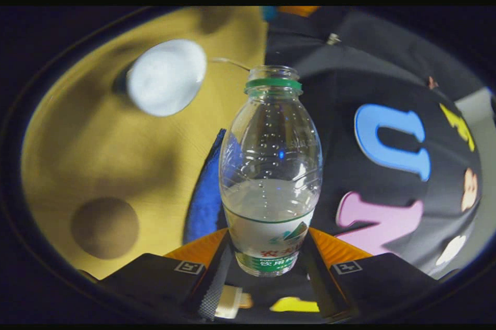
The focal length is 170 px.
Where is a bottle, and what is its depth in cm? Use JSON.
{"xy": [270, 161], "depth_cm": 8.6}
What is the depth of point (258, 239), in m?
0.107
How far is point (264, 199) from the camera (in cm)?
9.3
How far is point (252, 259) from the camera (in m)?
0.121
